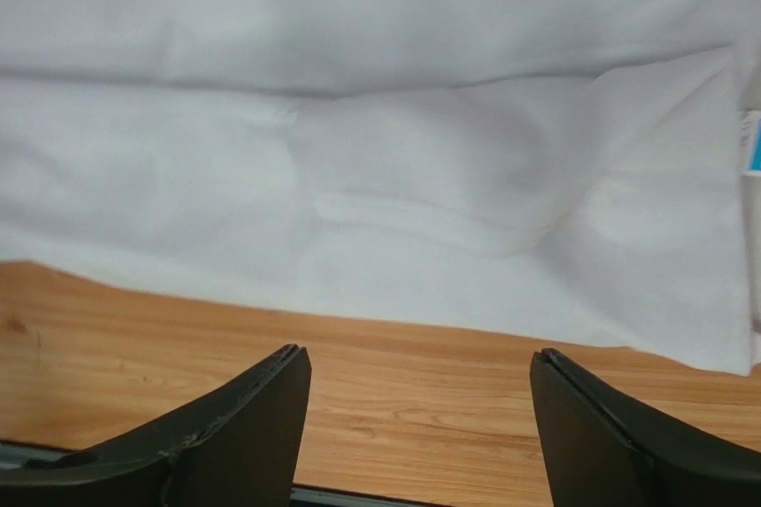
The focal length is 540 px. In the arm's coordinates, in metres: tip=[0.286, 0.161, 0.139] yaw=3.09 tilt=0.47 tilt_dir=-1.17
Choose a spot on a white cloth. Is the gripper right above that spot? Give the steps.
White cloth: pixel (442, 159)
Spot straight below the gripper: (476, 212)
Error right in the picture ≈ -0.016 m
Error up in the picture ≈ 0.025 m
Picture right, in the arm's axes = (cos(yaw), sin(yaw)) = (cos(3.09), sin(3.09)) = (-0.999, 0.052)
Picture up, in the arm's axes = (-sin(yaw), cos(yaw)) = (-0.052, -0.999)
Move = error right × picture right + error up × picture up = -0.016 × (-0.999, 0.052) + 0.025 × (-0.052, -0.999) = (0.015, -0.026) m
Goal = tip + move = (0.286, 0.161) + (0.015, -0.026) = (0.301, 0.135) m
Length of the move = √(0.015² + (-0.026)²) = 0.030 m
Lined up (within 0.02 m)? 0.030 ≥ 0.02, so no
